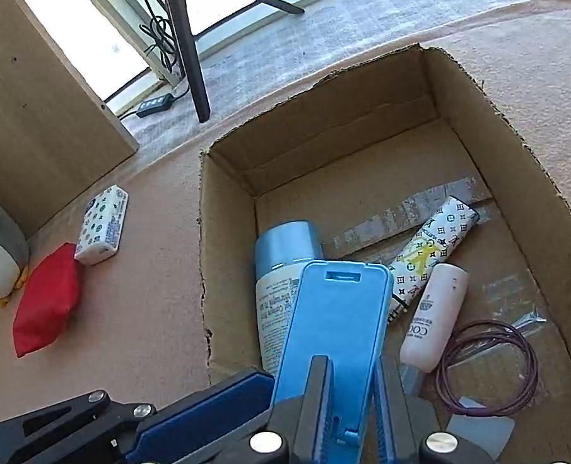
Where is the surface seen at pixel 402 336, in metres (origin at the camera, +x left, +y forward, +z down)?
(-0.061, 0.196, 0.055)

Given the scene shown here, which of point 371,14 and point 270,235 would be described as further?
point 371,14

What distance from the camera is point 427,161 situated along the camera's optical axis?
239mm

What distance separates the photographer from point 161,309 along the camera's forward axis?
303mm

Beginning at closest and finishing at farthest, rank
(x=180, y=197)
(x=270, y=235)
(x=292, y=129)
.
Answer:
(x=270, y=235)
(x=292, y=129)
(x=180, y=197)

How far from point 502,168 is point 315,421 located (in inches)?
6.34

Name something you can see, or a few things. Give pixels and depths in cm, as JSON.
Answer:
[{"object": "tripod", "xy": [184, 38], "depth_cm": 36.3}, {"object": "flat blue plastic phone stand", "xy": [336, 334], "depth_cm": 12.2}, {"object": "pink tube", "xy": [434, 312], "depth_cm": 17.3}]

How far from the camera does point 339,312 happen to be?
0.125 meters

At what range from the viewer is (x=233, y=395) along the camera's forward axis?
0.122 metres

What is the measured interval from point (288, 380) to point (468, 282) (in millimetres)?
121

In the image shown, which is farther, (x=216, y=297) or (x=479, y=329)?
(x=216, y=297)

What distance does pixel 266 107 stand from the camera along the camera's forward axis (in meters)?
0.362

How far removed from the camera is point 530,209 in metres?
0.158

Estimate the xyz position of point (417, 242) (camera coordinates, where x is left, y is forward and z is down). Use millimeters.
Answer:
(-71, 203, 5)

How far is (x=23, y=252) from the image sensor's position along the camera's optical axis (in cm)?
48.9

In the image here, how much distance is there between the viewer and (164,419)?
11.3 centimetres

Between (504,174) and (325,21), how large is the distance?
0.325 m

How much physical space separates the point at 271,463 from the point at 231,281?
0.157 m
